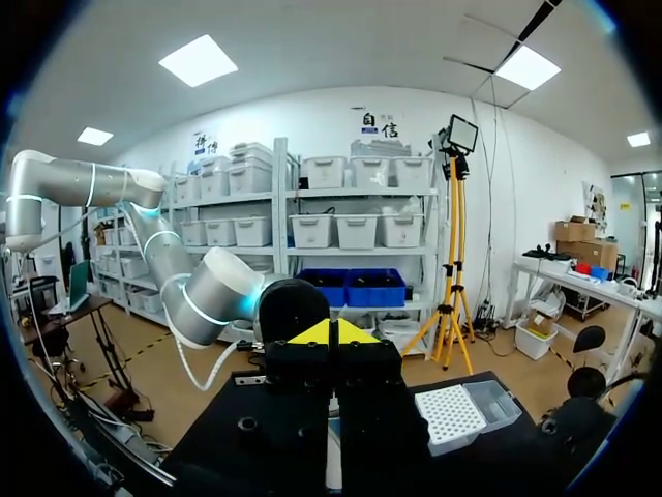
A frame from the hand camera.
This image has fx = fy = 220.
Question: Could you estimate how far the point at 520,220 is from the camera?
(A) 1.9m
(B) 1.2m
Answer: A

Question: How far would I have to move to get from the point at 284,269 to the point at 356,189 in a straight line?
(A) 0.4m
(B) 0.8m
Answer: B

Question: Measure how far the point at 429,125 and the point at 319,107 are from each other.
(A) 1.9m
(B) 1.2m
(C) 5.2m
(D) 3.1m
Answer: B

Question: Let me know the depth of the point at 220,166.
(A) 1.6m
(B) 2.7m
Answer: A

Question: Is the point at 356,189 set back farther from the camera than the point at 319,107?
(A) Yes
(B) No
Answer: B

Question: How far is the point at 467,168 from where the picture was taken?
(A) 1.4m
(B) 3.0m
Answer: A

